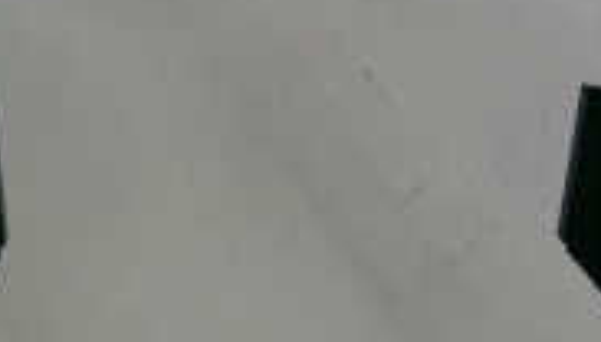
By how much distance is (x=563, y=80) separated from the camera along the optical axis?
266 mm

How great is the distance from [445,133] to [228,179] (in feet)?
0.259

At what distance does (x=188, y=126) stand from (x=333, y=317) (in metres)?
0.084

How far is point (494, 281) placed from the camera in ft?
0.877

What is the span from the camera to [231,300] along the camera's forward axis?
10.23 inches

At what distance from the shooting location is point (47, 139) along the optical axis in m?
0.253

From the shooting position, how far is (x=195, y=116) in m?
0.256

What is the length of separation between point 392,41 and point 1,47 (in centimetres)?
14.4

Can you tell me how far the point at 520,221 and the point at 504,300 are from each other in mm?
28

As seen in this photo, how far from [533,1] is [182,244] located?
153 mm

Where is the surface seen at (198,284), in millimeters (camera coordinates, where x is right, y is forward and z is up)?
(-37, 259, -40)

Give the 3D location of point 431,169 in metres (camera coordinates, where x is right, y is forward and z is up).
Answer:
(0.046, 0.264, 0.001)

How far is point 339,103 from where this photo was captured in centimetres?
26.0

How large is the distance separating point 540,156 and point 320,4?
94 millimetres

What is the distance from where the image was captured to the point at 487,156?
0.265m

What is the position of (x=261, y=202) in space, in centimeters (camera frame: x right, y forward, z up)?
(-1.5, 25.9, -1.1)

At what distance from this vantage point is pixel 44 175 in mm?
253

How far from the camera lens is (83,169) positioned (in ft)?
0.833
